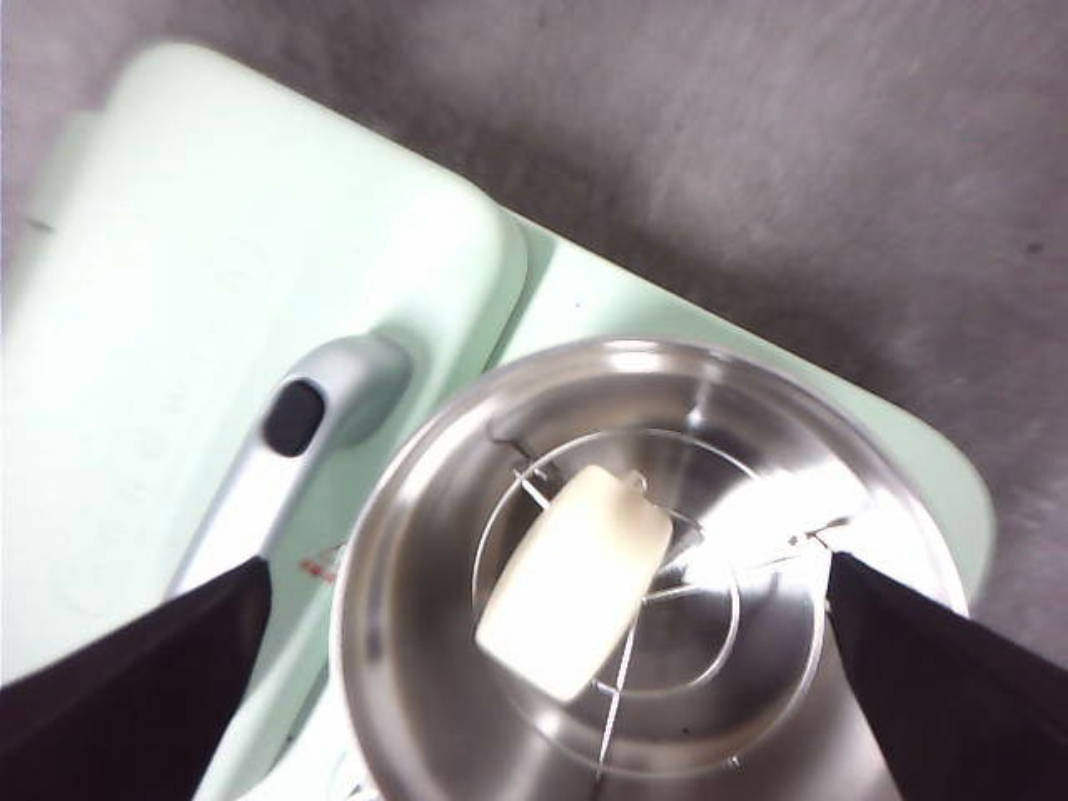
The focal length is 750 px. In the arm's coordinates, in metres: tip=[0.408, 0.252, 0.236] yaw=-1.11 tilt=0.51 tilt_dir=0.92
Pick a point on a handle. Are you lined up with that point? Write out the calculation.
Handle: at (339, 392)
Where the gripper would land: (623, 532)
Gap right in the picture ≈ -0.081 m
Gap up in the picture ≈ 0.038 m
Picture right, in the arm's axes = (cos(yaw), sin(yaw)) = (cos(-1.11), sin(-1.11)) = (0.445, -0.896)
Picture up, in the arm's axes = (-sin(yaw), cos(yaw)) = (0.896, 0.445)
Move = gap right * picture right + gap up * picture up = -0.081 * (0.445, -0.896) + 0.038 * (0.896, 0.445) = (-0.002, 0.089) m
Goal = tip + move = (0.408, 0.252) + (-0.002, 0.089) = (0.406, 0.341) m
Length of the move = sqrt((-0.002)^2 + 0.089^2) = 0.089 m
Lined up (within 0.02 m)? 0.089 >= 0.02, so no
